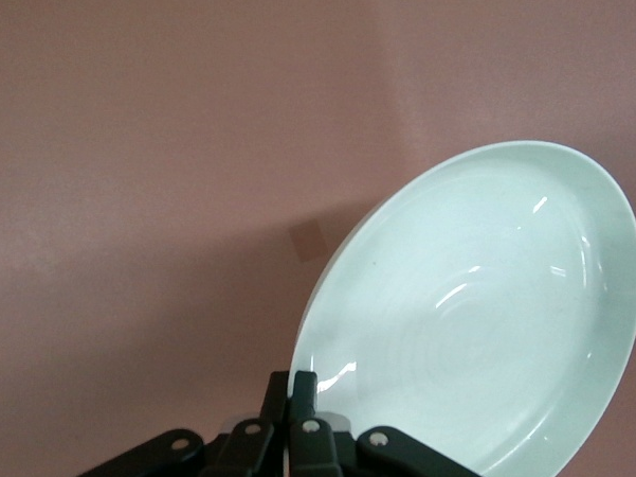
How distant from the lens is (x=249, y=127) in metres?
0.31

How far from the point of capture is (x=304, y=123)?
0.31m

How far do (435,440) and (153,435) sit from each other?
0.821ft

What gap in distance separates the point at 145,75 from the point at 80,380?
246 millimetres

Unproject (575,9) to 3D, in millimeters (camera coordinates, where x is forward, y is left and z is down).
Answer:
(310, -196, -174)

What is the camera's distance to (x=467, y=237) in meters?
0.16

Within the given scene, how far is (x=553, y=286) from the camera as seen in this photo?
184mm

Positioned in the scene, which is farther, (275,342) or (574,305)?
(275,342)

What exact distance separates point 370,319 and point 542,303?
0.09 meters

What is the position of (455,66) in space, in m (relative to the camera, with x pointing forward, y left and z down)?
(0.312, -0.105, -0.131)

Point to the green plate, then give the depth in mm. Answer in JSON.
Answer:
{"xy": [474, 320], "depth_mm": 175}

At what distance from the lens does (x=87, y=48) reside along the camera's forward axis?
0.998ft

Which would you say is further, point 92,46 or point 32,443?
point 32,443

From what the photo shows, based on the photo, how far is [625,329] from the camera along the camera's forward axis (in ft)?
0.65

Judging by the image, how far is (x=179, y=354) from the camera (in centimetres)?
33.0

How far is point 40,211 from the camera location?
12.42 inches

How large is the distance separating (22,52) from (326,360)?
324mm

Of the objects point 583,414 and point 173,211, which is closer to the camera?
point 583,414
